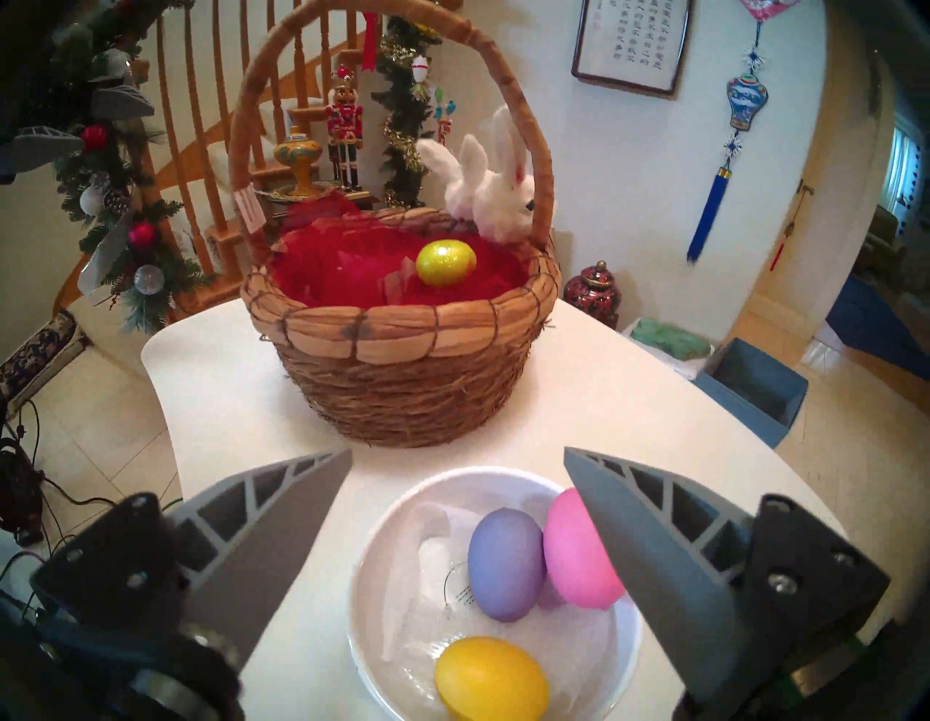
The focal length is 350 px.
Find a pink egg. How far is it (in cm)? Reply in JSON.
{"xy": [569, 549], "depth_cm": 14.9}
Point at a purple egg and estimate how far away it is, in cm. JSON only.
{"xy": [506, 563], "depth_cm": 16.2}
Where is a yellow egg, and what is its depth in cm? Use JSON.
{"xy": [490, 677], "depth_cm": 12.4}
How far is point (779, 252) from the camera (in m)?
1.145
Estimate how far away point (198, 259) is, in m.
1.177
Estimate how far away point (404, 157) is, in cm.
113.3
